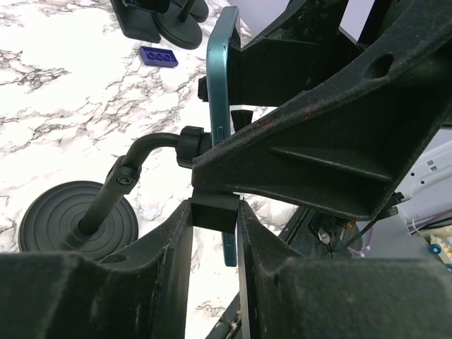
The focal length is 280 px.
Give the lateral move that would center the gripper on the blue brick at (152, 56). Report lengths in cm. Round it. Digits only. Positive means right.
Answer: -12
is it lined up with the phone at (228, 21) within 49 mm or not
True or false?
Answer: False.
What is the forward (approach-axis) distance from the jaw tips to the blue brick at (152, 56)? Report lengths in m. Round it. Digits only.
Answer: 0.37
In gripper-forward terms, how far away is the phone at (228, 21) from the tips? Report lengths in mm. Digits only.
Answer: 49
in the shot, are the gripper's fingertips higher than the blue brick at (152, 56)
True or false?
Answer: False.
